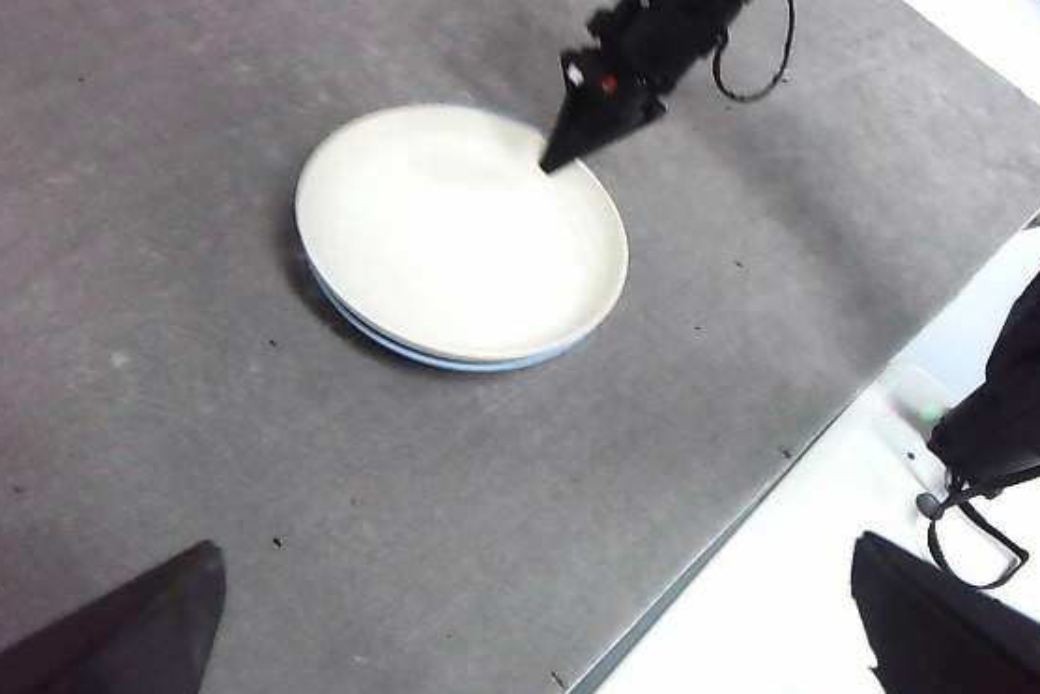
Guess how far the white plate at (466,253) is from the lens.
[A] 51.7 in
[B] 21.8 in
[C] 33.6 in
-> B
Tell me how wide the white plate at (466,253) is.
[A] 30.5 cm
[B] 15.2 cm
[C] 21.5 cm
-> C
